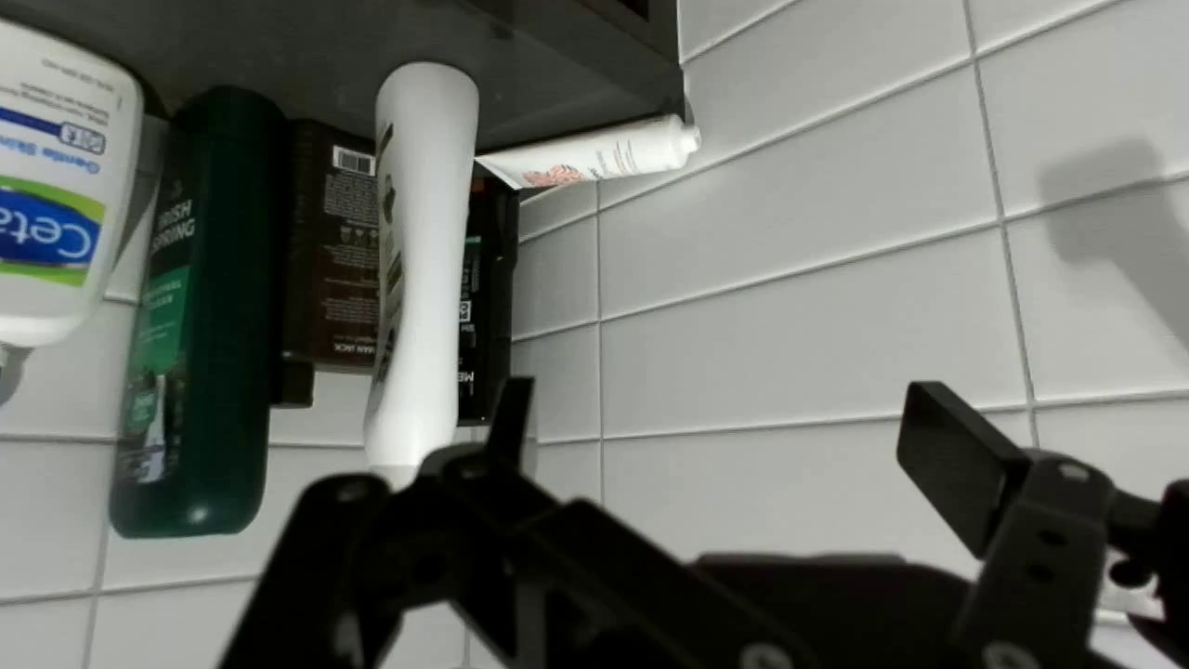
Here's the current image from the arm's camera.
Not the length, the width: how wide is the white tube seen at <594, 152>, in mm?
26 millimeters

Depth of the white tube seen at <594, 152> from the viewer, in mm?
383 millimeters

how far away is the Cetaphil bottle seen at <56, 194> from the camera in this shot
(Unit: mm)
301 millimeters

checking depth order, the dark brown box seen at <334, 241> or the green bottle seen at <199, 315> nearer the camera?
the green bottle

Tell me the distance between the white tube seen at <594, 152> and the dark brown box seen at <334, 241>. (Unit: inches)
6.1 inches

